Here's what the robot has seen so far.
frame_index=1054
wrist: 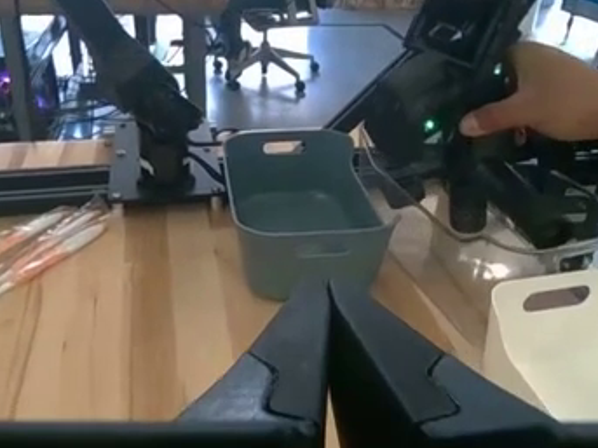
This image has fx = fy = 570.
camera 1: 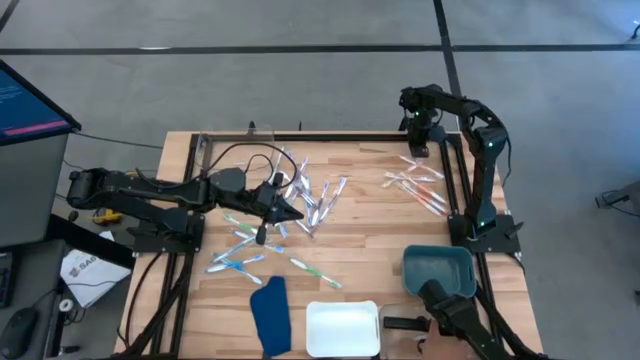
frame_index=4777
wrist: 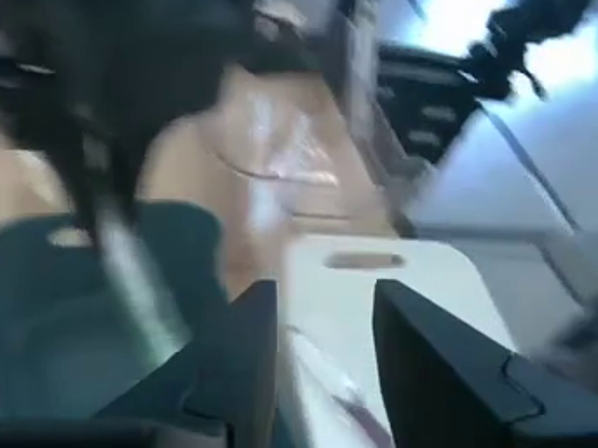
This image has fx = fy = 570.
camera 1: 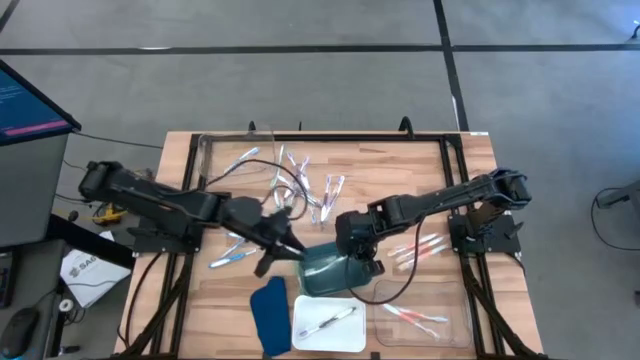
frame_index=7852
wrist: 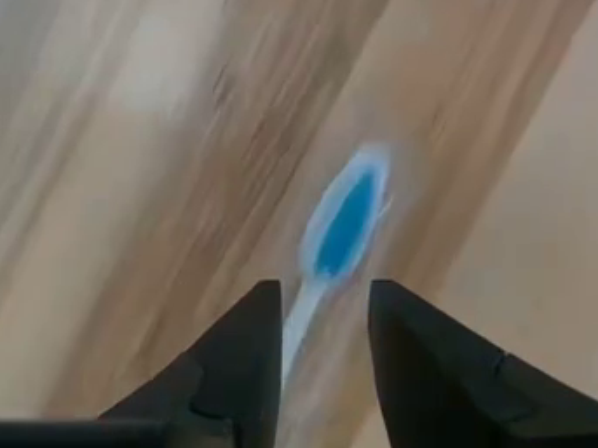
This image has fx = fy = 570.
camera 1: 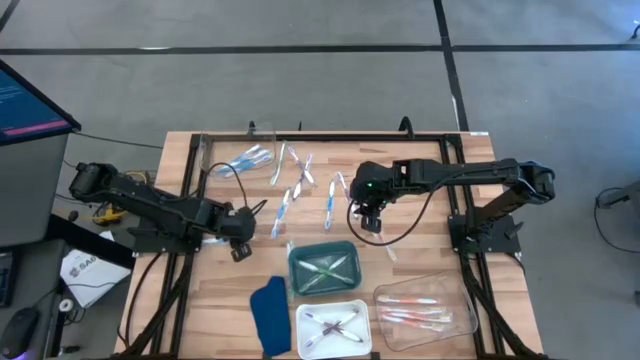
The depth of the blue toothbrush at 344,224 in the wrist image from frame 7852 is 13.4 centimetres.
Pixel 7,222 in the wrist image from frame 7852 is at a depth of 13.0 centimetres.
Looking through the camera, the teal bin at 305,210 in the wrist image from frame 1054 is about 62.3 centimetres away.
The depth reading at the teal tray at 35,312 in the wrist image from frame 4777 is 34.4 centimetres.
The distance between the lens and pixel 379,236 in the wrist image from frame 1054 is 47.8 centimetres.
